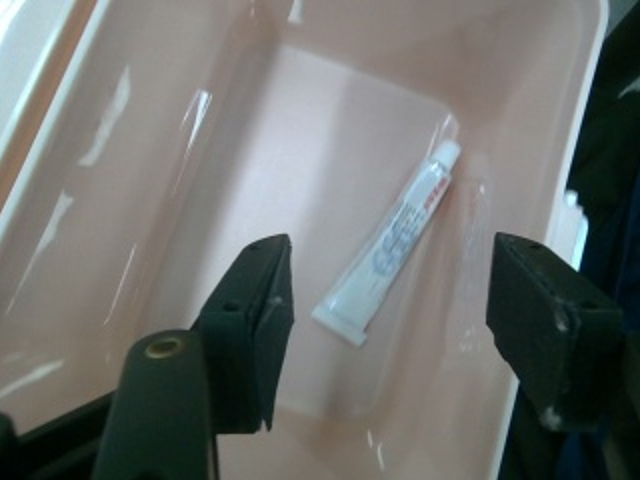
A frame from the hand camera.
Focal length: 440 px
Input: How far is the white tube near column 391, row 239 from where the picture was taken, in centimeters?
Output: 25.0 cm
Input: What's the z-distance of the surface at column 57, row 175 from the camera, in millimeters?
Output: 152 mm
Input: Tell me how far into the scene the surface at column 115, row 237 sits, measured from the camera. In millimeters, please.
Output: 213 mm
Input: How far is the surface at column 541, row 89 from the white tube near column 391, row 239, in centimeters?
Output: 11.0 cm
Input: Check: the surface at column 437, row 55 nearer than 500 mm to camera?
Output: yes
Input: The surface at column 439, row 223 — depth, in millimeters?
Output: 260 mm
